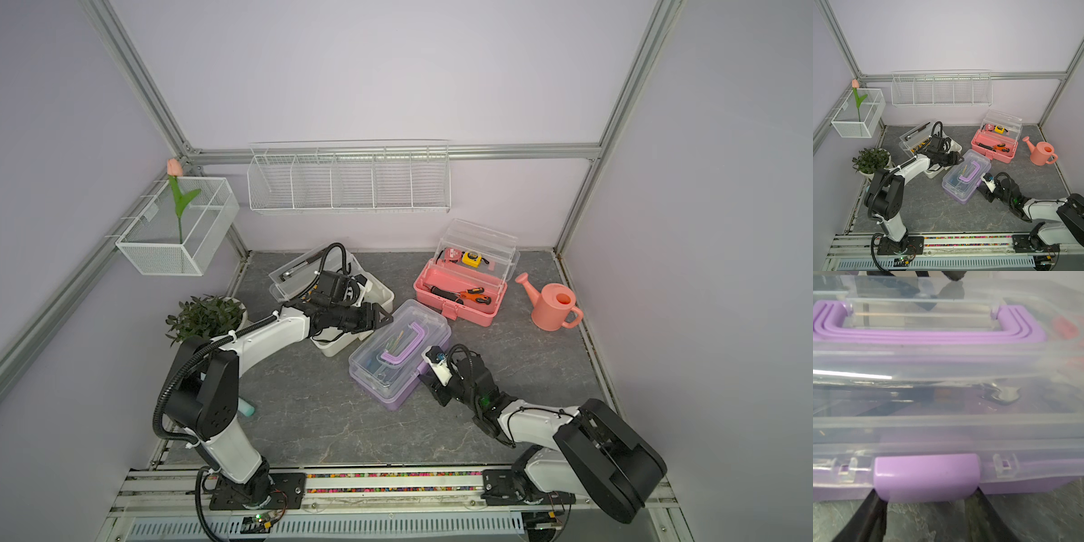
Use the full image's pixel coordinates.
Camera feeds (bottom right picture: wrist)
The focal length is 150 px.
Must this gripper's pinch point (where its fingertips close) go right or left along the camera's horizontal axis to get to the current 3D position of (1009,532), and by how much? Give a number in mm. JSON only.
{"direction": "right", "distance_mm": 39}

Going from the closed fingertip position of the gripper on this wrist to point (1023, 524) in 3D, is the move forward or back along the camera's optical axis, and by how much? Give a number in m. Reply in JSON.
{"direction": "forward", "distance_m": 0.059}

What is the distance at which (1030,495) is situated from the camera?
17.0 centimetres

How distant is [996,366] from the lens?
8.6 centimetres

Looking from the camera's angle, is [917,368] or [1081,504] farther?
[1081,504]

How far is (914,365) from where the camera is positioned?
0.250ft

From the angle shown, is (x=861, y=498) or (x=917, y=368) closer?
(x=917, y=368)

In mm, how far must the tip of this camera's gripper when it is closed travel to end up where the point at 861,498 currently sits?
81

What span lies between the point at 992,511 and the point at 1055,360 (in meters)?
0.078

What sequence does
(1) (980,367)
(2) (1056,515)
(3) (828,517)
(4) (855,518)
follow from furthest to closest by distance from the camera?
(2) (1056,515) → (3) (828,517) → (1) (980,367) → (4) (855,518)

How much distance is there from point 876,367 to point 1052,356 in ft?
0.306

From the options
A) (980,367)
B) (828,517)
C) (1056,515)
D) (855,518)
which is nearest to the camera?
(855,518)

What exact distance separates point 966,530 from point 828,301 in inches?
7.79

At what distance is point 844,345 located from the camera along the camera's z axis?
0.069 m

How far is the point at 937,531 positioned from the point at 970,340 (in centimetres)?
14.6

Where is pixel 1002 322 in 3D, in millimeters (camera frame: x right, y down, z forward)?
(32, -49, 101)

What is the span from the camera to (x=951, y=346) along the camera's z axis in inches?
3.19

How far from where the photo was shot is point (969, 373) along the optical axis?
84 millimetres

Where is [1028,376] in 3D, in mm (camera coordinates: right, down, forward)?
(41, -15, 89)

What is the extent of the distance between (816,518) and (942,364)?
168mm

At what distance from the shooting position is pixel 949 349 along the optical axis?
0.080 metres

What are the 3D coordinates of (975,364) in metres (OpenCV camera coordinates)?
(0.013, -0.021, 0.083)

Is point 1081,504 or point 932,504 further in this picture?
point 1081,504

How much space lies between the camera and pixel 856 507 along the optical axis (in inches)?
5.15

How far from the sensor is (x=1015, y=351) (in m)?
0.087

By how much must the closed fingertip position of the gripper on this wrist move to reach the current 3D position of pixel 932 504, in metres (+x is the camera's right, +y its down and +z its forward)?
(0.000, 0.038, 0.051)

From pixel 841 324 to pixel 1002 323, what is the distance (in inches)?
3.92
